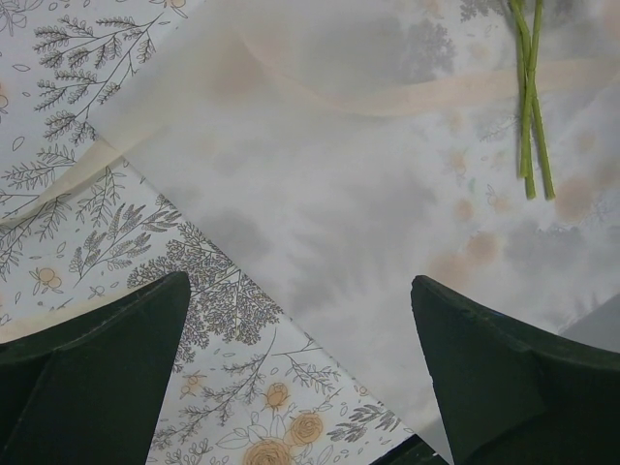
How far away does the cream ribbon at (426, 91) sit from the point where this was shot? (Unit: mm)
314 mm
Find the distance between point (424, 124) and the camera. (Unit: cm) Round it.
32 cm
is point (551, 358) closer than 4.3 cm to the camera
no
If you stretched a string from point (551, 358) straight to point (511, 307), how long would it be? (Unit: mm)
314 mm
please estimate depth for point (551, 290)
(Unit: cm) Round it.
35 cm
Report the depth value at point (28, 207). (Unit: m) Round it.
0.26 m
